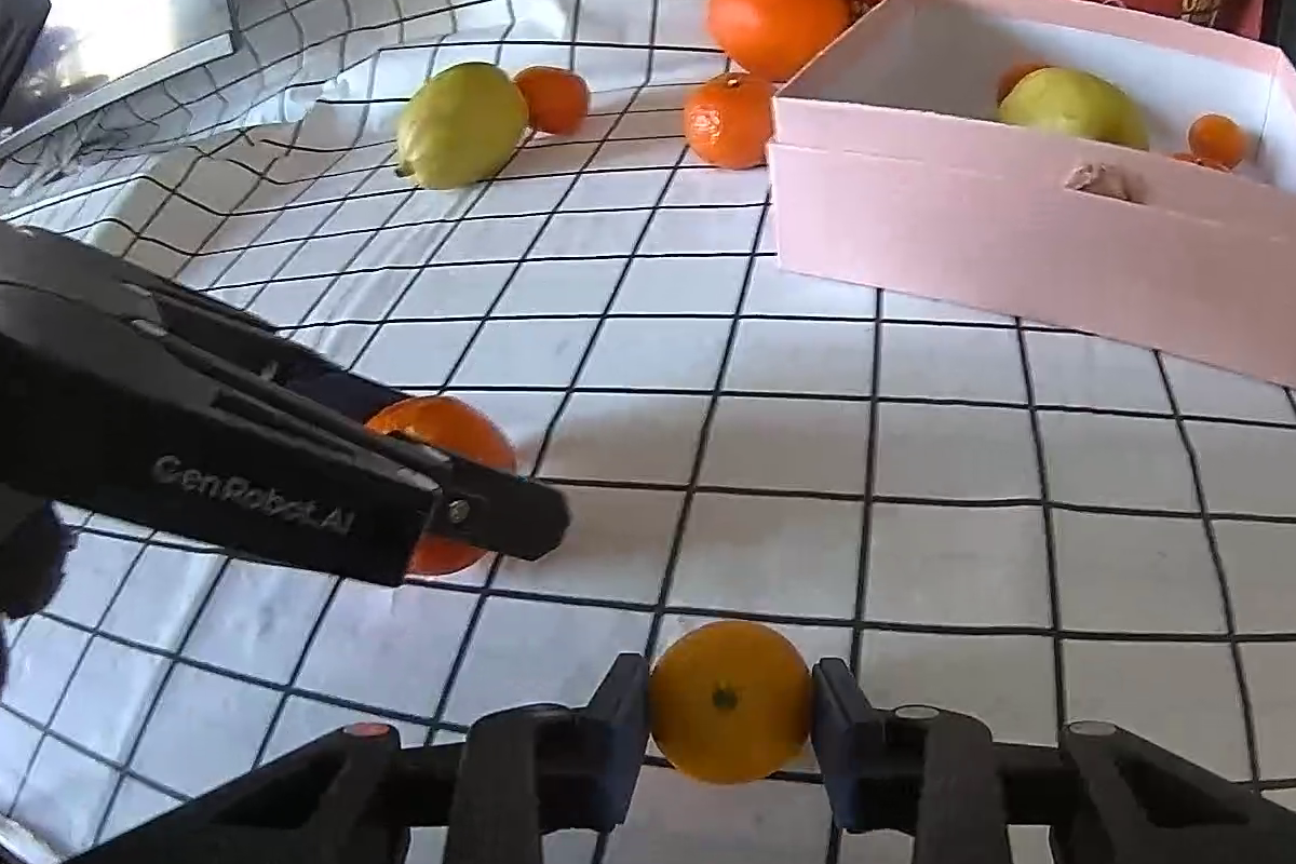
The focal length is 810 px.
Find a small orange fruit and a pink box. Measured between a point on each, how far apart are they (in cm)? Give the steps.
Small orange fruit: pixel (731, 690), depth ≈ 12.3 cm
Pink box: pixel (900, 183), depth ≈ 23.4 cm
Offset across the image ≈ 13.7 cm
Depth offset = 23.4 - 12.3 = 11.1 cm
Total distance = √(offset across the image² + depth offset²) = √(13.7² + 11.1²) = 17.6 cm
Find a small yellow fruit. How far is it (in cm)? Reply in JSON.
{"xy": [461, 124], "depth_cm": 33.2}
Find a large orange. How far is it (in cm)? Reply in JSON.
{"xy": [773, 17], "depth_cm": 37.3}
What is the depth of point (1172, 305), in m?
0.220
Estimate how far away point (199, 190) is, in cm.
39.7
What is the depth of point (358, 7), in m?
0.449
